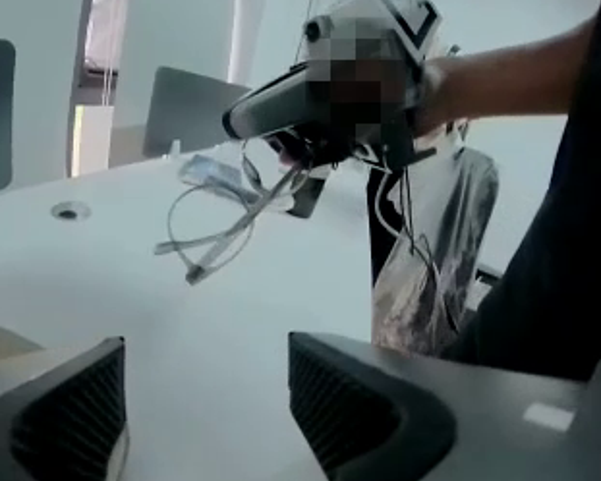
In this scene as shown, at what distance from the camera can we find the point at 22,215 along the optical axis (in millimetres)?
303

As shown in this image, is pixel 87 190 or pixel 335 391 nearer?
pixel 335 391

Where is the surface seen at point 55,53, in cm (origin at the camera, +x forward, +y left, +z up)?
(40.7, 51.7, 41.3)

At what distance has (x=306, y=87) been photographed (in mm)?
176

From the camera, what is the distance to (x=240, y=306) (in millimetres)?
359

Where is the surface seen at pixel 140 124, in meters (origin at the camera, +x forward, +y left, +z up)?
(0.675, 0.430, 0.319)

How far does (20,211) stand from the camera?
1.001ft

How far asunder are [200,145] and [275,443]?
882 mm

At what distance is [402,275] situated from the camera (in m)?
0.96

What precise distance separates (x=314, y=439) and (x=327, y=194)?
0.89 metres

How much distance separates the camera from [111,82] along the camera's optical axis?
0.65 m

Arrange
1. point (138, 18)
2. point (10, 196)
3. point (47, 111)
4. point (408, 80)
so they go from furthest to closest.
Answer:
point (138, 18) > point (47, 111) > point (10, 196) > point (408, 80)

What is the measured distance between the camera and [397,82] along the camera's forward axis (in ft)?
0.62

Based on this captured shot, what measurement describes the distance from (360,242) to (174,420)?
1.803 feet

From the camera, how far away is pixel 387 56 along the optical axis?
7.11 inches

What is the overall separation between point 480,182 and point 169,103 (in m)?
0.79

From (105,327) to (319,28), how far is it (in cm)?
34.1

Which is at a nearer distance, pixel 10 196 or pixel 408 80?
pixel 408 80

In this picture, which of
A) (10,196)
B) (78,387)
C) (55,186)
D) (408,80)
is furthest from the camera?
(55,186)

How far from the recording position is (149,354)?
0.24m

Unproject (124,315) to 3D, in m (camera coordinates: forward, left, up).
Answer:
(0.266, 0.178, -0.085)

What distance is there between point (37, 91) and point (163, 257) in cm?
50.4
